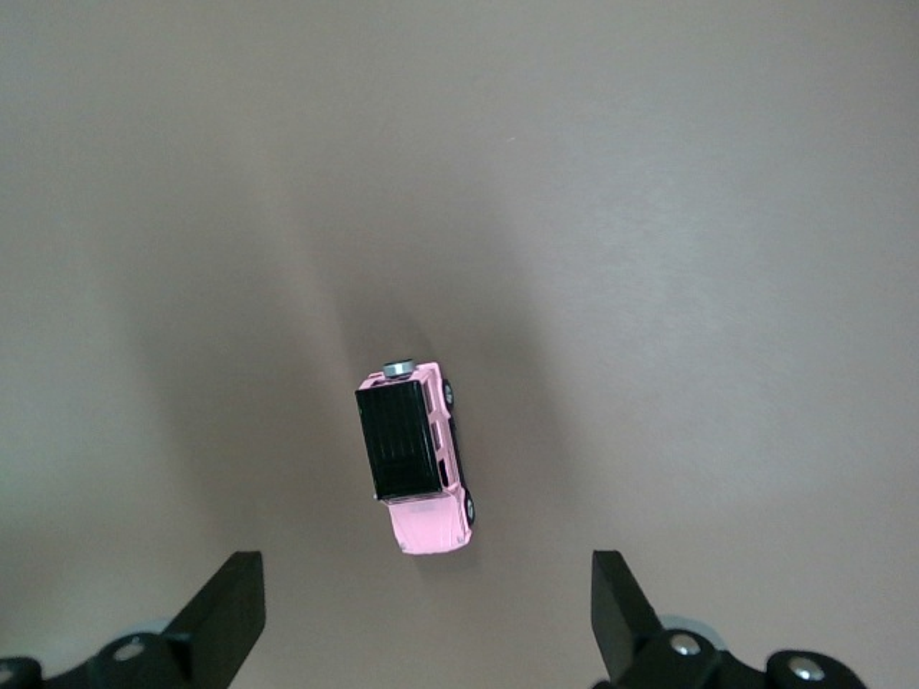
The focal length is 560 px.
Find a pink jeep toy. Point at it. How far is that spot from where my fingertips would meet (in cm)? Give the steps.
Where the fingertips would meet: pixel (429, 561), depth ≈ 16.4 cm
Pink jeep toy: pixel (407, 398), depth ≈ 33.6 cm
Ahead = object depth − fingertip depth = 33.6 − 16.4 = 17.2 cm
Right of the fingertips ≈ -2.4 cm
Down from the fingertips ≈ -3.4 cm
Distance = √(ahead² + right² + down²) = √(17.2² + (-2.4)² + (-3.4)²) = 17.7 cm
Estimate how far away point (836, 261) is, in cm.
33.5
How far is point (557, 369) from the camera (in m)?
0.371
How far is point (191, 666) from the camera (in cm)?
11.3
